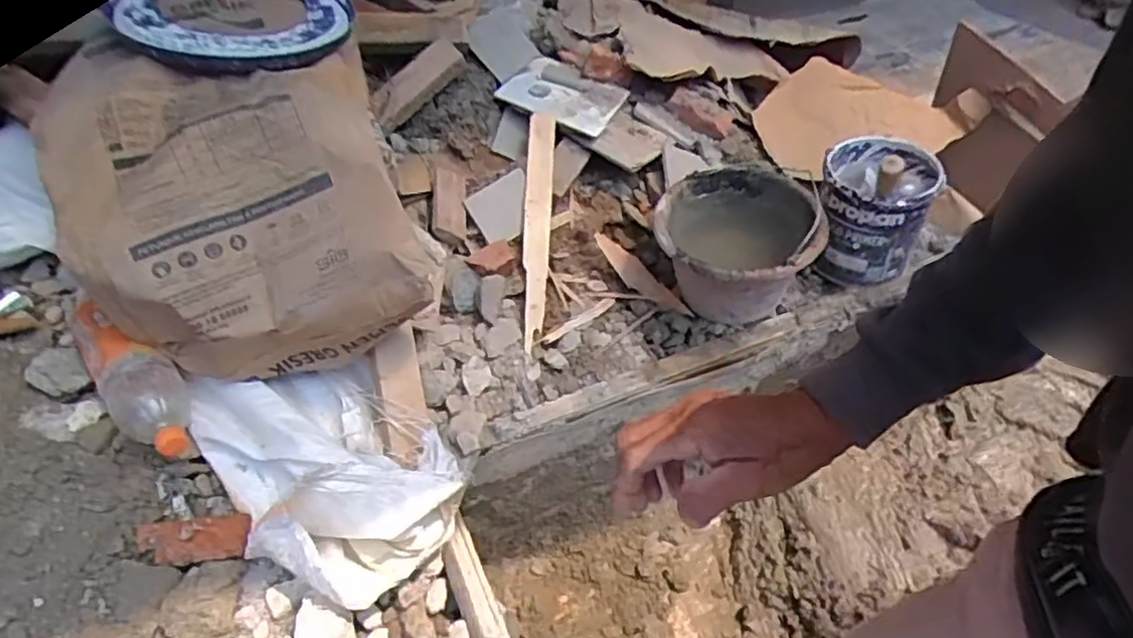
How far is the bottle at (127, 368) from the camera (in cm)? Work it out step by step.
Endpoints: (86, 297), (173, 459)
True span: about 21.6 cm
Apparent span = sqrt((173 - 86)^2 + (459 - 297)^2) = 184 px
Focal length: about 690 px
Distance from the camera = focal length * true span / apparent span = 690 * 21.6 / 184 = 81.0 cm
